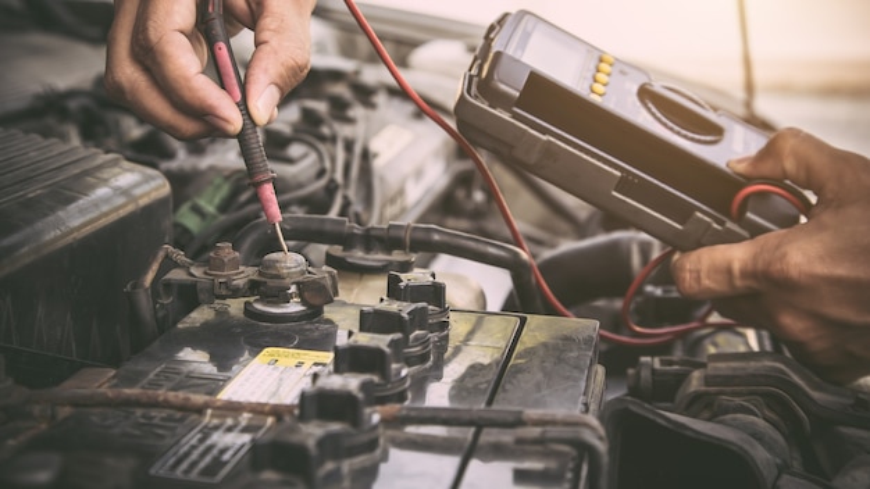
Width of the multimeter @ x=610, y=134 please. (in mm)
82 millimetres, roughly.
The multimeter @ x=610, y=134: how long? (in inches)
Looks like 8.2 inches.
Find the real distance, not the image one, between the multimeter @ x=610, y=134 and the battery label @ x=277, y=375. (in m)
~0.277 metres
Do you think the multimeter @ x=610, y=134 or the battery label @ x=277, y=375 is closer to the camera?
The battery label, I think.
